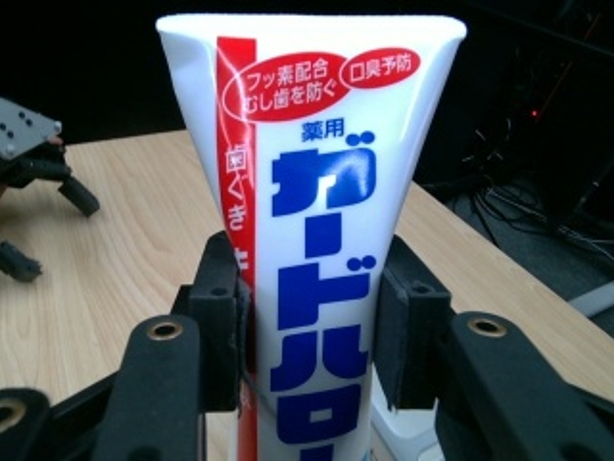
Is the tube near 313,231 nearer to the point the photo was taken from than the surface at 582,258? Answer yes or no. Yes.
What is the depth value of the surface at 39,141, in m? 0.306 m.
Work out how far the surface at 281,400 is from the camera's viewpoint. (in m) 0.088 m.
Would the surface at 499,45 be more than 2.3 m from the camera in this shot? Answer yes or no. No.
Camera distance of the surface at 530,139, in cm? 190.2 cm.
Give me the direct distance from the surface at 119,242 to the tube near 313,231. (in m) 0.359 m.
